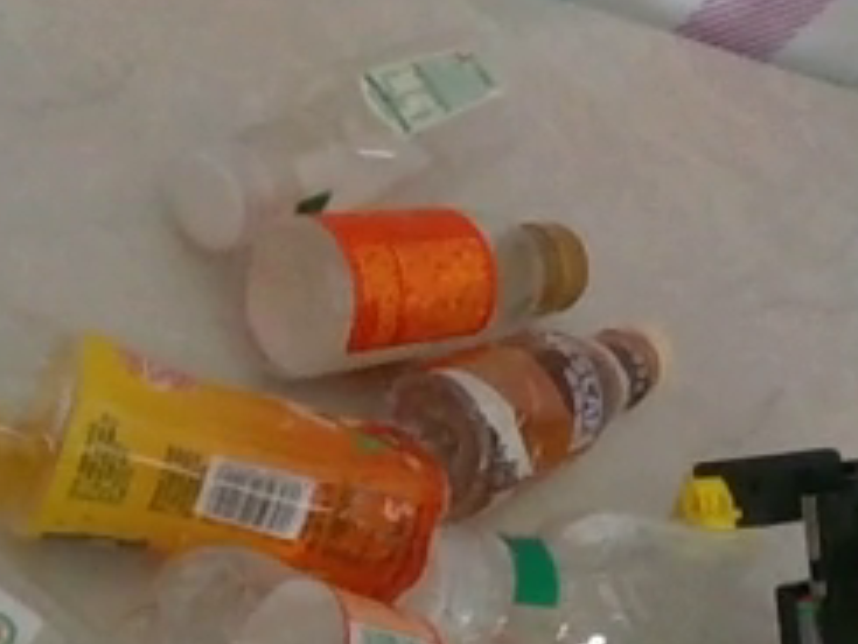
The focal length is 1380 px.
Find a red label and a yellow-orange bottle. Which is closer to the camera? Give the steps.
Red label: at (425, 285), depth ≈ 50.2 cm
Yellow-orange bottle: at (61, 435), depth ≈ 38.3 cm
Compare the depths: 38.3 < 50.2
Closer to the camera: yellow-orange bottle
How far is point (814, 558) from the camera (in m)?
0.480
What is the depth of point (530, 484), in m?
0.514
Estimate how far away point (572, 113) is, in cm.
72.1
